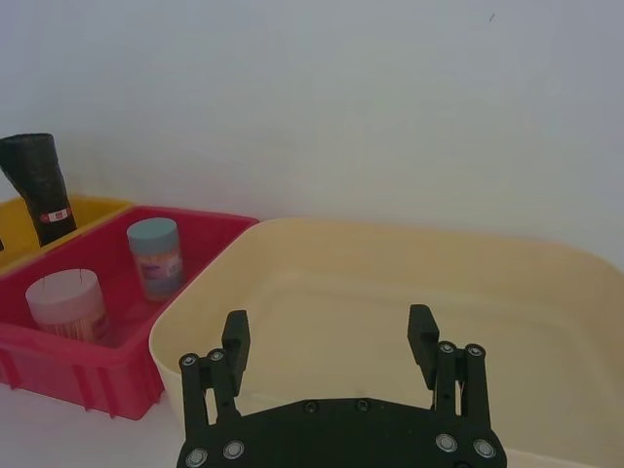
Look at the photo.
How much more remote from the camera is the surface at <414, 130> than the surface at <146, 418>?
About 0.085 meters
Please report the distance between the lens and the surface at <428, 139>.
About 0.378 meters
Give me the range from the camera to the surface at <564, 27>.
About 0.305 meters
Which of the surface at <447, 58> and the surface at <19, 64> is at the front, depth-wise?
The surface at <447, 58>
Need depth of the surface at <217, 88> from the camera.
About 0.417 meters
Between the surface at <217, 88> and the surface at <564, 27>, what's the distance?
About 0.326 meters
